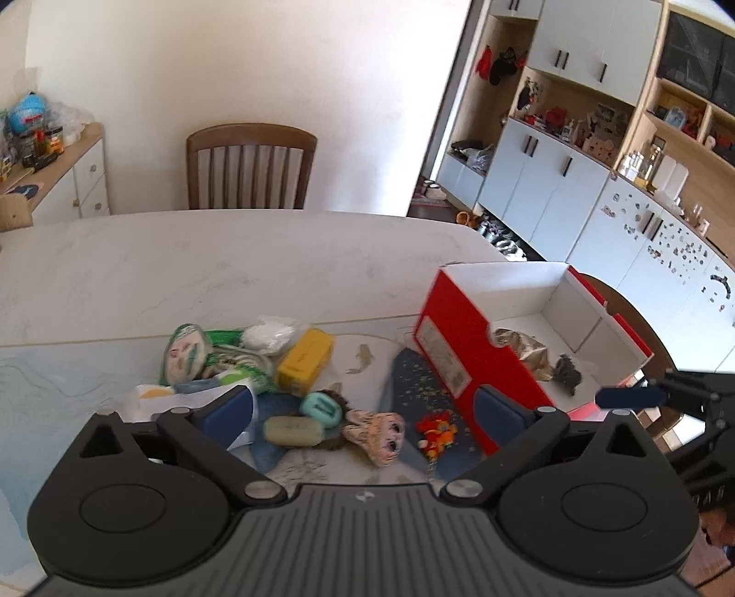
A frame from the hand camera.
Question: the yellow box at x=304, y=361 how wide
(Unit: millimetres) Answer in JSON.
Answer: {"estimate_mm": 37}

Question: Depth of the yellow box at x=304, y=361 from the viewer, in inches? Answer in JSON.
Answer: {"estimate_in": 13.1}

